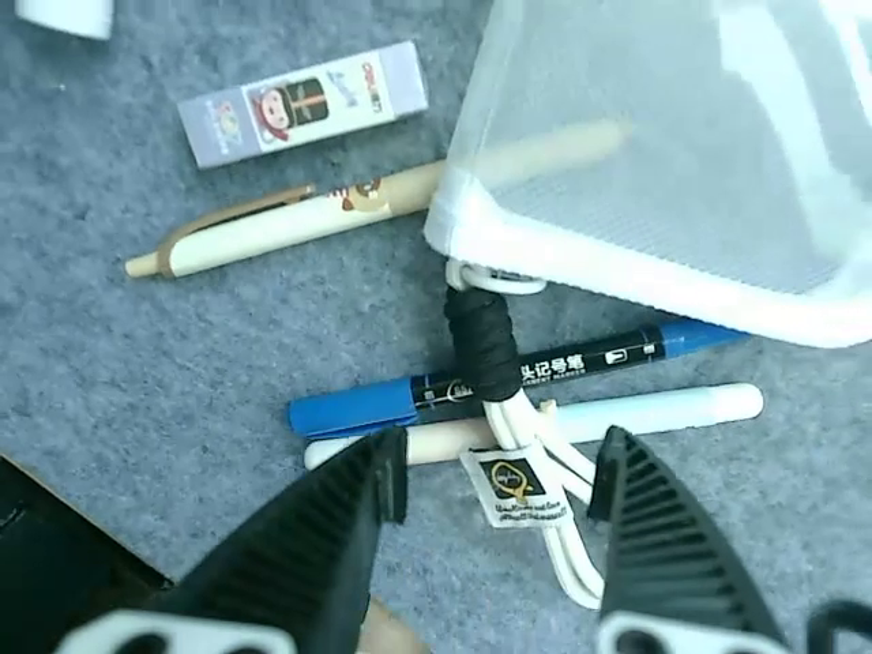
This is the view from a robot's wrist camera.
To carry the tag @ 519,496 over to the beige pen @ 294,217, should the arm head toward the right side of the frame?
no
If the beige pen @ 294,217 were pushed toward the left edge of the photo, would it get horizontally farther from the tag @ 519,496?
yes
